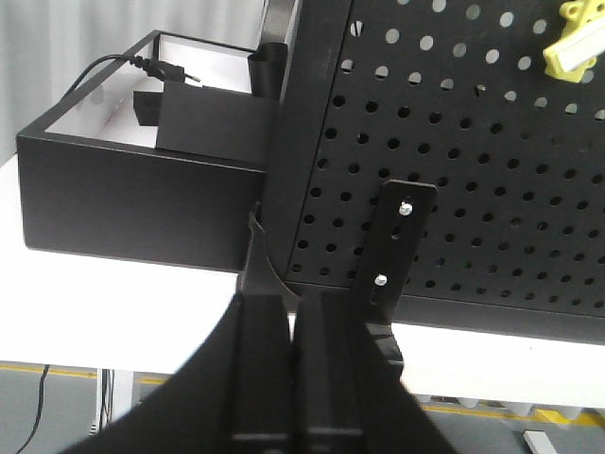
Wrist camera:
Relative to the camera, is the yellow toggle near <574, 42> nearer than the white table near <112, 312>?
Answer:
yes
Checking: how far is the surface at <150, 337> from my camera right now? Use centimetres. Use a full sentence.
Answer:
The camera sees the surface at <150, 337> at a depth of 24.7 centimetres.
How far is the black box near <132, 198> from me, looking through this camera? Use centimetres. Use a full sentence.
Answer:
The estimated depth of the black box near <132, 198> from the camera is 27.1 centimetres.
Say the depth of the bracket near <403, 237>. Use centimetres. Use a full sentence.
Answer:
The bracket near <403, 237> has a depth from the camera of 25.3 centimetres.
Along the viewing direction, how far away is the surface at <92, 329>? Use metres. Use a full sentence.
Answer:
From the viewpoint of this photo, the surface at <92, 329> is 0.243 metres away.
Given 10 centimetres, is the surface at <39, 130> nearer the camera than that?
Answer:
no
